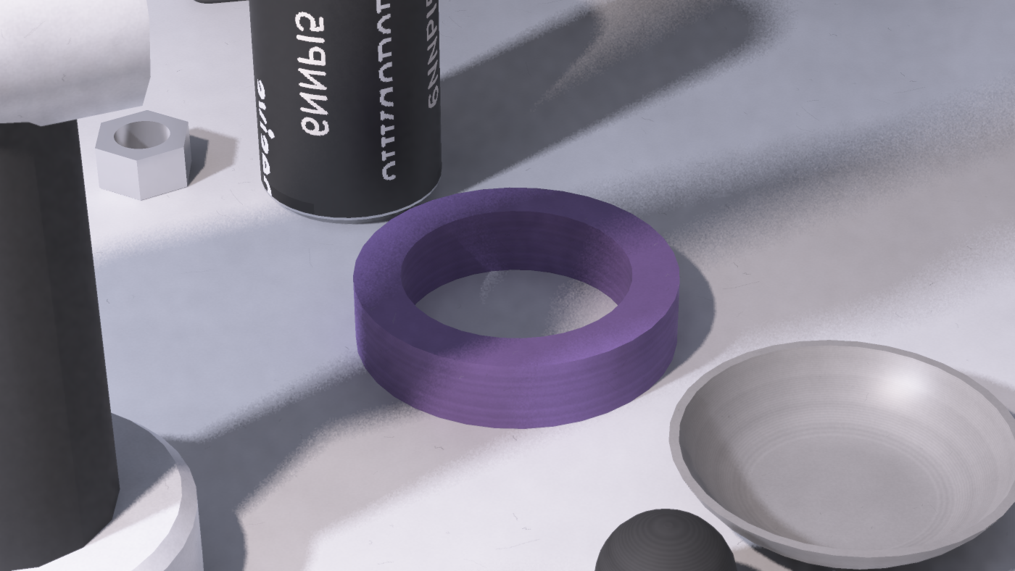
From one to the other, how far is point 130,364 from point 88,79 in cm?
22.8

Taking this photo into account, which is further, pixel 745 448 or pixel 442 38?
pixel 442 38

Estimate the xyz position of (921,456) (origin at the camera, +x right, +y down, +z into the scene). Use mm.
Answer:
(126, 52, 729)

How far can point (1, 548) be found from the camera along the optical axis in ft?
2.08

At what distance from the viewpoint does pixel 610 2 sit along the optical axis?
0.99m

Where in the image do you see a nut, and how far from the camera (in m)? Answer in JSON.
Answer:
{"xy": [143, 155], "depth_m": 0.857}

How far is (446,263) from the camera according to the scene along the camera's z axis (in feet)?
2.67

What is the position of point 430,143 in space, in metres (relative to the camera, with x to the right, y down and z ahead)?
(-0.027, -0.050, 0.849)

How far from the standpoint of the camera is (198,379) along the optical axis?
0.77 metres

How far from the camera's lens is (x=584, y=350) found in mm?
743

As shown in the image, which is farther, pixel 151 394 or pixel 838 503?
pixel 151 394

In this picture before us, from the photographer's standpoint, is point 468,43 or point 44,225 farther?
point 468,43

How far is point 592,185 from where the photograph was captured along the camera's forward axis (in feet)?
2.86

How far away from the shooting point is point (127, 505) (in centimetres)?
66.2

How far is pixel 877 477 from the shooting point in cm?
72.2

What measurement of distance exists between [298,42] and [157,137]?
0.317 ft

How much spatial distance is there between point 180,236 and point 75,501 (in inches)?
8.63

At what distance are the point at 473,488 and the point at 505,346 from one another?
4.8 centimetres
